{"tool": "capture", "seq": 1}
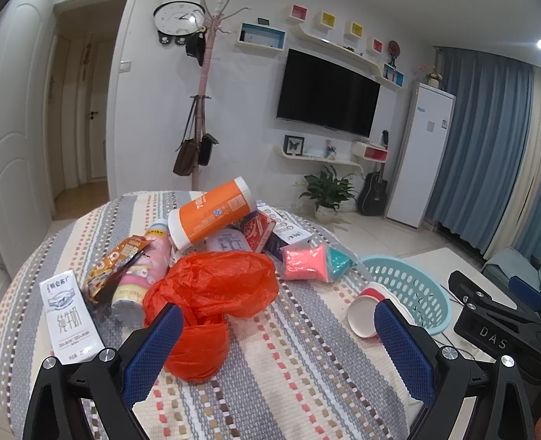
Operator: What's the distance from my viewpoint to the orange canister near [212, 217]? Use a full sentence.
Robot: The orange canister near [212, 217] appears at a camera distance of 11.5 in.
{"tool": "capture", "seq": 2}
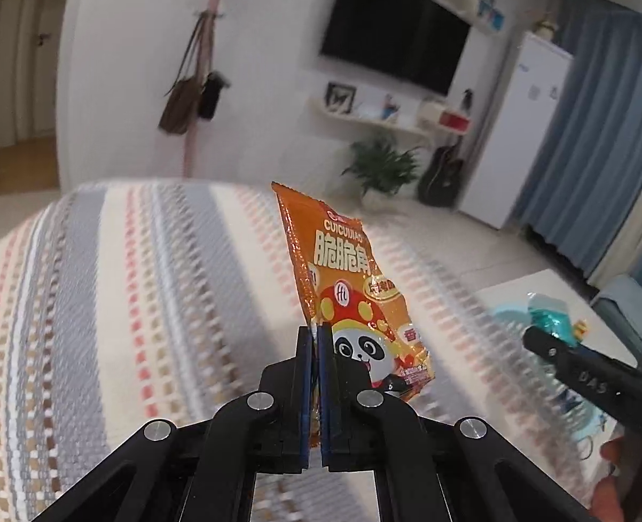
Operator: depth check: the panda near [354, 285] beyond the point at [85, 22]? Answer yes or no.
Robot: no
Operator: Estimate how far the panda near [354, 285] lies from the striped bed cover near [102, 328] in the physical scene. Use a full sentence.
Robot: The striped bed cover near [102, 328] and the panda near [354, 285] are 6.9 in apart.
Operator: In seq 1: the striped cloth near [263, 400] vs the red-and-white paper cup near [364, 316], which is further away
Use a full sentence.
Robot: In terms of distance to the camera, between the striped cloth near [263, 400] and the red-and-white paper cup near [364, 316] the larger belongs to the red-and-white paper cup.
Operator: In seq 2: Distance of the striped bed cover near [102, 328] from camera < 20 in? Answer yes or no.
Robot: yes
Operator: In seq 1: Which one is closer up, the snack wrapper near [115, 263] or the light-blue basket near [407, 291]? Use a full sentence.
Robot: In the comparison between the snack wrapper near [115, 263] and the light-blue basket near [407, 291], the closer to the camera is the snack wrapper.
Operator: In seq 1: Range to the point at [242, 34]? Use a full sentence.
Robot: Along the camera's viewing axis, the point at [242, 34] is 55.2 in out.
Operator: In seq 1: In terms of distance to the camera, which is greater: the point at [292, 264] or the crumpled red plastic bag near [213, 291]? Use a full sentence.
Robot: Seen from the camera, of the point at [292, 264] and the crumpled red plastic bag near [213, 291] the further one is the point at [292, 264].
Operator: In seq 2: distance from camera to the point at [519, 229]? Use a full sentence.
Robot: From where the picture was taken, the point at [519, 229] is about 103.1 in away.
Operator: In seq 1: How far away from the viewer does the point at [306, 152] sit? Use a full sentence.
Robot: Looking through the camera, the point at [306, 152] is about 83.6 in away.
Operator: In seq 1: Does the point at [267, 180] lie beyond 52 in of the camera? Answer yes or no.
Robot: yes
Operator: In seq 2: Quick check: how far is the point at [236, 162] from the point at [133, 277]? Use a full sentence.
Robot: The point at [133, 277] lies at a distance from the point at [236, 162] of about 66.1 in.
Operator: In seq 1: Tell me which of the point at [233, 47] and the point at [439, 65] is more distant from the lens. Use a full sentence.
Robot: Between the point at [439, 65] and the point at [233, 47], the one that lies farther from the camera is the point at [439, 65].
